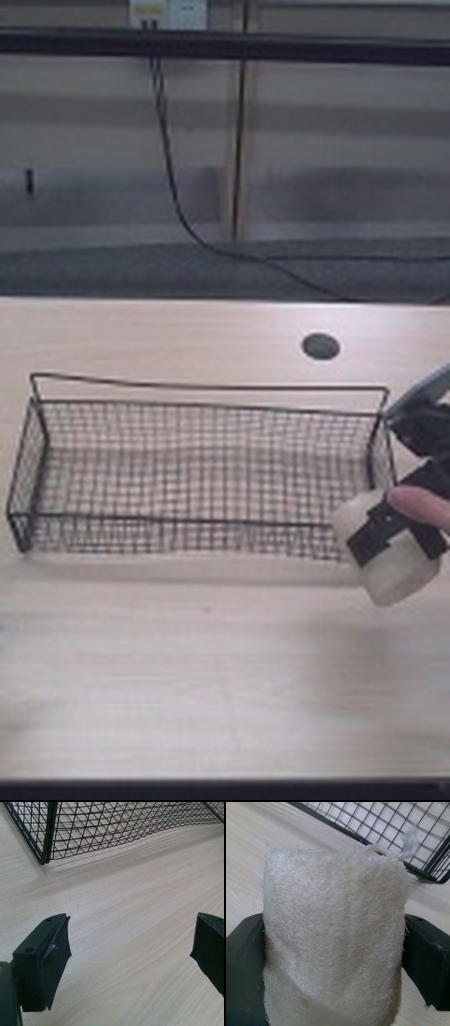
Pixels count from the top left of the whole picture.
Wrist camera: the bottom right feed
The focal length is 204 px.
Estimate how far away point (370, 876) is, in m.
0.07
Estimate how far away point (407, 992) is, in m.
0.22
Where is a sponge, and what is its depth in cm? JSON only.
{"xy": [332, 942], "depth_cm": 7.1}
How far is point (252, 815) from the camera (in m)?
0.26
